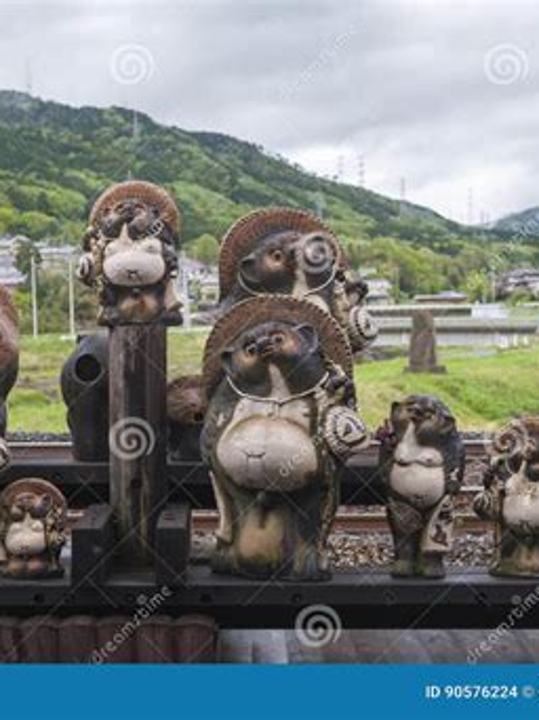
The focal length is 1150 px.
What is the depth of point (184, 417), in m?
5.090
